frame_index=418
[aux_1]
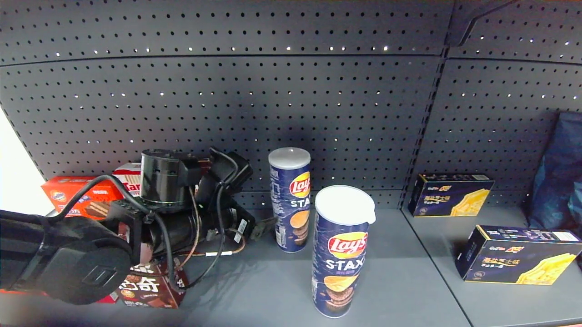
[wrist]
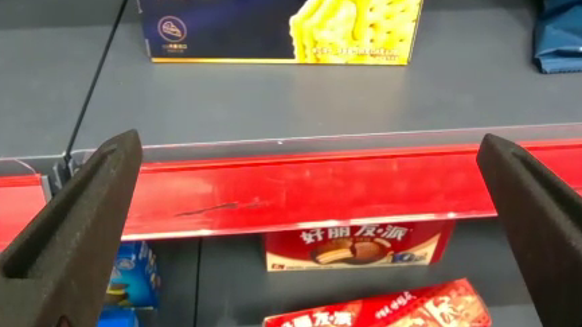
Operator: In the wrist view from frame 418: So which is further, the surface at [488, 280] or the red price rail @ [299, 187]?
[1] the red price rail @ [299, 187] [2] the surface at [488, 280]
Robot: [2] the surface at [488, 280]
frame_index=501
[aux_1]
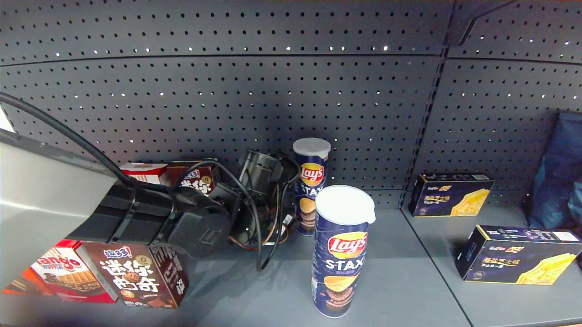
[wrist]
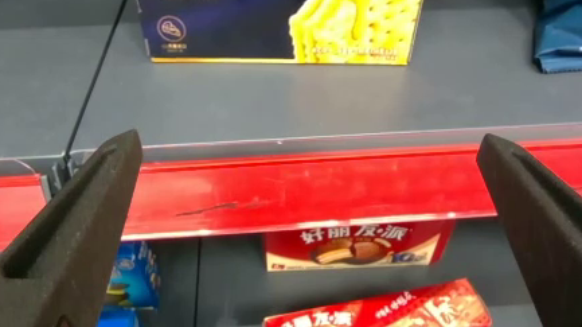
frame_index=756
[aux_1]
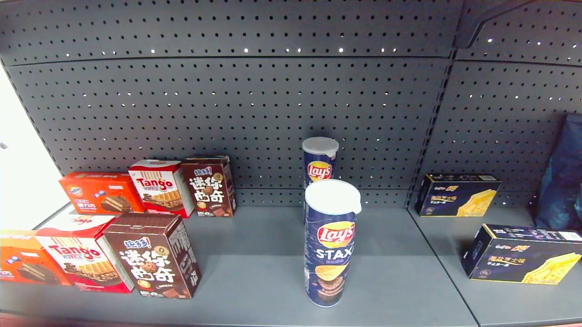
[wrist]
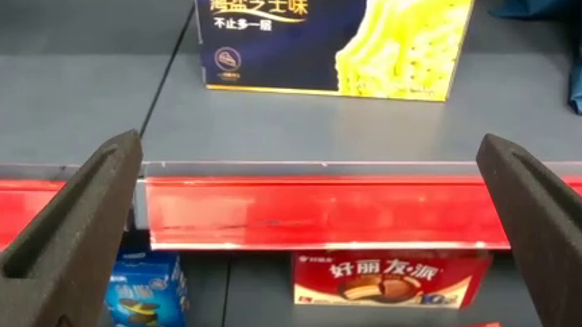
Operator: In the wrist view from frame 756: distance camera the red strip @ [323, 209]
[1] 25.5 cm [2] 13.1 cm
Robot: [1] 25.5 cm
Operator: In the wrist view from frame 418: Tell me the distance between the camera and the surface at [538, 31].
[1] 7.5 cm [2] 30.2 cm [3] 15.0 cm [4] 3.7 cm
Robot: [2] 30.2 cm
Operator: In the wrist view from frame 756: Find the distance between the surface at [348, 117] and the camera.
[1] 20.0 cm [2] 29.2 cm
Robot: [2] 29.2 cm
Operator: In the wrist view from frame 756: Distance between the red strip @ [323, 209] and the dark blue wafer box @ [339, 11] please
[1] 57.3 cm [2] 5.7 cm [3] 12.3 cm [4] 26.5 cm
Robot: [3] 12.3 cm
